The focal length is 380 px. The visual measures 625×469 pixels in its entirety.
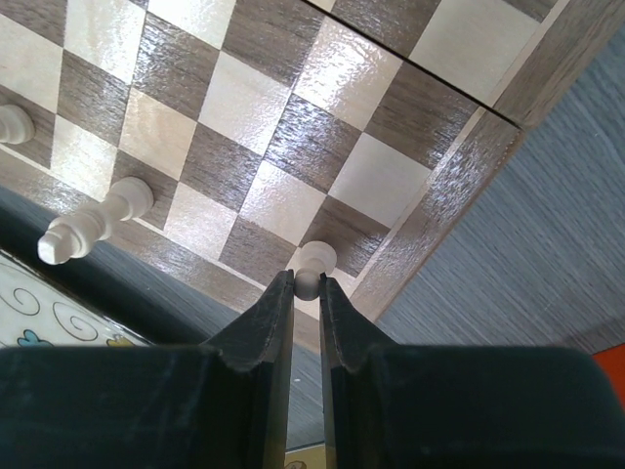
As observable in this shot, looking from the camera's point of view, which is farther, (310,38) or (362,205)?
(362,205)

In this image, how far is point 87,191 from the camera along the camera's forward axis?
0.185 meters

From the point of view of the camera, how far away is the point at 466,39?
0.125 metres

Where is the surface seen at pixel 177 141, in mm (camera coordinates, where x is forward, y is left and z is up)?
(162, 58, 40)

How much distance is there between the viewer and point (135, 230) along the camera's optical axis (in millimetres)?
190

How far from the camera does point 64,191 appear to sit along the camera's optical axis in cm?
18.8

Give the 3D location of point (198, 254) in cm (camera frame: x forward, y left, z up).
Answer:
(18.9, 5.7, -1.0)

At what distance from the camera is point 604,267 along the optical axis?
17.7 cm

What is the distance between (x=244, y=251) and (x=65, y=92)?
0.337 feet

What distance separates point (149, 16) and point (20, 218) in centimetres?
16.9

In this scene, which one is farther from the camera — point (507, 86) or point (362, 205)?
point (362, 205)

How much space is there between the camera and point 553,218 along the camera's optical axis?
0.561 ft

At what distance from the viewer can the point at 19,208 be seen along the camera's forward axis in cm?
23.2

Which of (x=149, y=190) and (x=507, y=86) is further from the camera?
(x=149, y=190)

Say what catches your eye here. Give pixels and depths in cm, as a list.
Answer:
- board (254,127): 15.3 cm
- pale pawn (314,262): 15.8 cm

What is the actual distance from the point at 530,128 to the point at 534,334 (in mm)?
120

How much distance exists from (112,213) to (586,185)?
0.199 m

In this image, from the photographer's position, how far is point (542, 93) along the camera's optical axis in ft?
0.417
